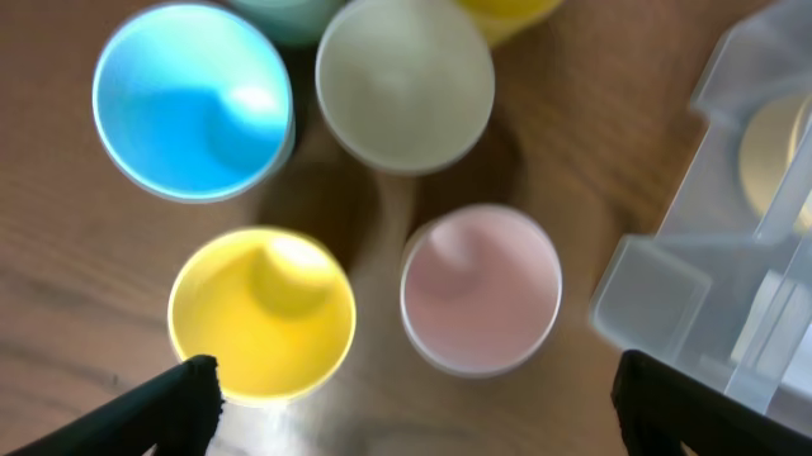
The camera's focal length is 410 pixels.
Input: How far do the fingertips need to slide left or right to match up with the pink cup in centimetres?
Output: right: 4.6
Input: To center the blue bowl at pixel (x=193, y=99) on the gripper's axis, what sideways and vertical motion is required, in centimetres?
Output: left: 11.7, then up: 3.8
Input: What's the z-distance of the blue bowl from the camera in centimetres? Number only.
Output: 22.2
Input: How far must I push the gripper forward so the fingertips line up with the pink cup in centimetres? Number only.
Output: 15.3
